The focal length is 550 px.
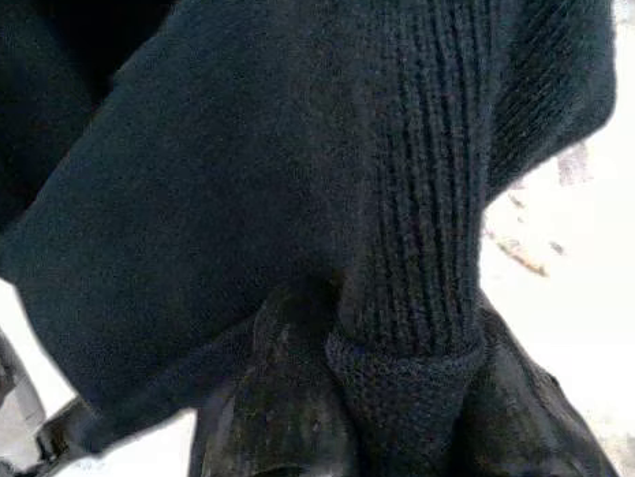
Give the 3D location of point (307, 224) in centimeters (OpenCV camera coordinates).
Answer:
(-0.2, -0.2, 9.1)

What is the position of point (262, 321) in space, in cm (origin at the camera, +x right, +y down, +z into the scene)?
(-0.8, 1.1, 7.5)

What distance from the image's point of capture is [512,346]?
66mm

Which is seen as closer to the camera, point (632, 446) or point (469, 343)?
point (469, 343)

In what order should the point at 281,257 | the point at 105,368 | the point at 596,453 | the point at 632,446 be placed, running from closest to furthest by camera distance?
the point at 596,453 < the point at 281,257 < the point at 105,368 < the point at 632,446

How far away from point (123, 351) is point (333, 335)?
0.273 feet

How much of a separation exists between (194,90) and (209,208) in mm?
23

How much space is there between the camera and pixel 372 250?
0.061 m

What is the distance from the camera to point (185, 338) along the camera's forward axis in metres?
0.123

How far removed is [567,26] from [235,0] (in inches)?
1.90

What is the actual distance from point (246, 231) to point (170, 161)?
0.068 ft

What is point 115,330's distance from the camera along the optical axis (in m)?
0.129

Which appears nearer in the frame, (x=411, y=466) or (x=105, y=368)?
(x=411, y=466)

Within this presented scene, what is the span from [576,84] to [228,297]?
7.4 centimetres

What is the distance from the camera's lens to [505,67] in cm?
6.2

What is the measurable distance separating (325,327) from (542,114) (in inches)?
1.43

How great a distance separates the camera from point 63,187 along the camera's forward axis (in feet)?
0.394

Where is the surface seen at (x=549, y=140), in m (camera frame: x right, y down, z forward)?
(0.028, -0.012, 0.068)

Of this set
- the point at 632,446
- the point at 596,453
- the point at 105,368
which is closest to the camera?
the point at 596,453

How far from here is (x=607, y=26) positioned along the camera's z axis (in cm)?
6.4

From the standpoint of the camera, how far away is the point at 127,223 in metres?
0.117

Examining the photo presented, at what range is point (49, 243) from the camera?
0.126 metres

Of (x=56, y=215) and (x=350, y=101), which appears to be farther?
(x=56, y=215)
